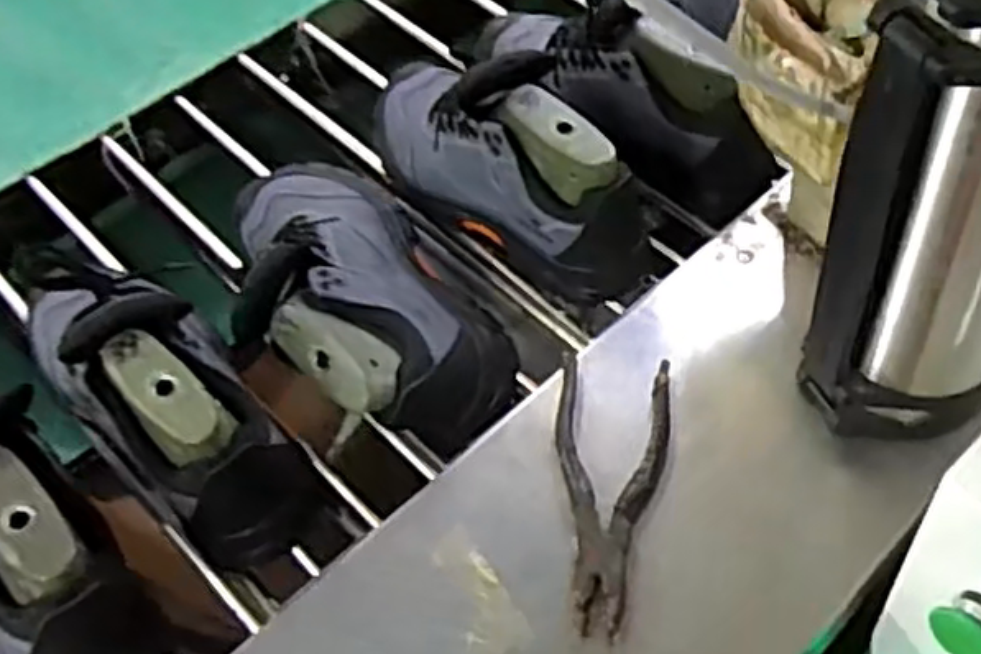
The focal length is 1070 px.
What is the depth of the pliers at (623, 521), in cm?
66.6
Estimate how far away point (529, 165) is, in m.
0.77
